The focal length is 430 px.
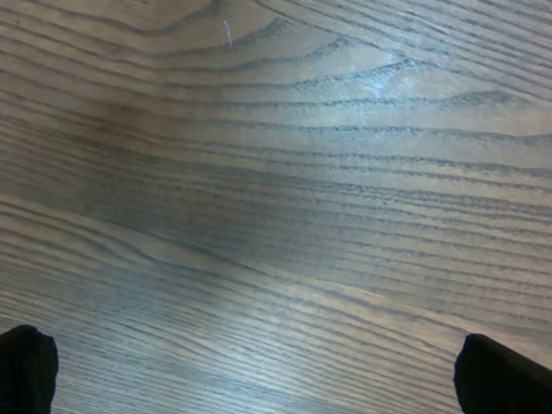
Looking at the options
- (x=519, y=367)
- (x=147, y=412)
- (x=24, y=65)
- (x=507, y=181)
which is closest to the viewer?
(x=519, y=367)

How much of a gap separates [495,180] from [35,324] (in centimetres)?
25.9

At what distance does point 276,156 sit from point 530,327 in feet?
0.566

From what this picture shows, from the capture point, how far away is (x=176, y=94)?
0.206 meters

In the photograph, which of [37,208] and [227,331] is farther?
[227,331]

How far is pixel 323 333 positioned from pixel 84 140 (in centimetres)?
16.4

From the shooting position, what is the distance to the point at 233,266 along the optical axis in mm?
230

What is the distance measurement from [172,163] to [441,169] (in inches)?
5.36

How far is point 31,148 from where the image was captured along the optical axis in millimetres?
208

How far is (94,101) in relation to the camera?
20.5 cm

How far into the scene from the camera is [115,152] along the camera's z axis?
0.694 ft

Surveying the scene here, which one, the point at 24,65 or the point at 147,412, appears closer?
the point at 24,65

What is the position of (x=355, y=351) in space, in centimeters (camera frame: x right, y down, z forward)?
(4.4, 8.1, 24.6)

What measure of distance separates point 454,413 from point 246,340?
0.132m

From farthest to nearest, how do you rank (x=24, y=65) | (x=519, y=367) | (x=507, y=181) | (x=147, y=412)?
1. (x=147, y=412)
2. (x=507, y=181)
3. (x=24, y=65)
4. (x=519, y=367)

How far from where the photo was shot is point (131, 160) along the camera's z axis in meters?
0.213

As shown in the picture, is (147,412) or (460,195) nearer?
(460,195)

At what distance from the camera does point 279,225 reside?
226 millimetres

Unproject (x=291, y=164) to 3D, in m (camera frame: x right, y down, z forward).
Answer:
(0.008, -0.021, 0.218)

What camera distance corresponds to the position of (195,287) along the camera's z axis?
0.232 m

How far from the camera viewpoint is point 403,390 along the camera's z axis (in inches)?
10.02

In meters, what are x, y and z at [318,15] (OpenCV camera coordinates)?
(0.020, -0.090, 0.201)

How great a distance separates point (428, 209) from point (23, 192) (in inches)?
8.26
